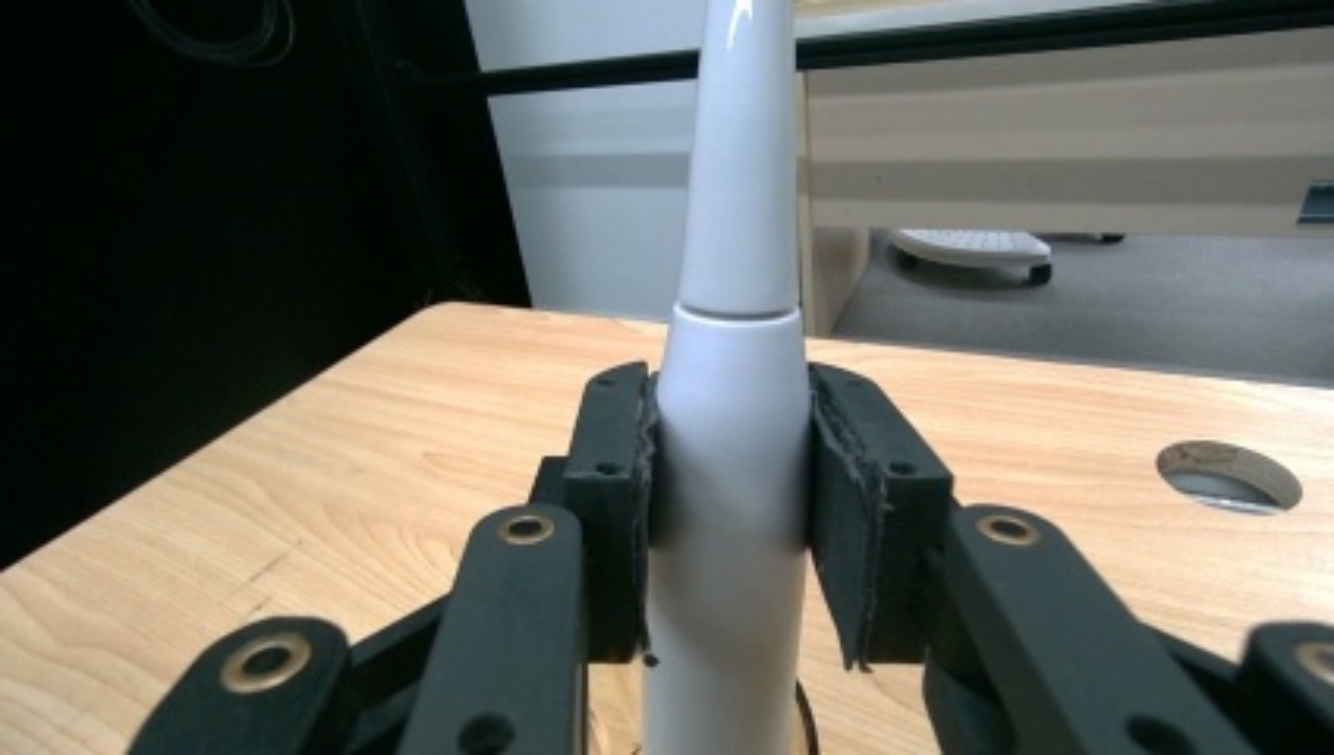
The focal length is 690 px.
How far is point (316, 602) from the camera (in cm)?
31.0
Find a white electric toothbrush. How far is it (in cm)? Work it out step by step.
Location: (734, 394)
Opposite edges: (663, 375), (808, 381)
Apparent size = sqrt((808 - 663)**2 + (381 - 375)**2) = 145 px
Real size ~ 2.0 cm
Distance = focal length * real size / apparent size = 690 * 2.0 / 145 = 9.5 cm
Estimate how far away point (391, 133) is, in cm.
130.3
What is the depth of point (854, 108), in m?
1.242
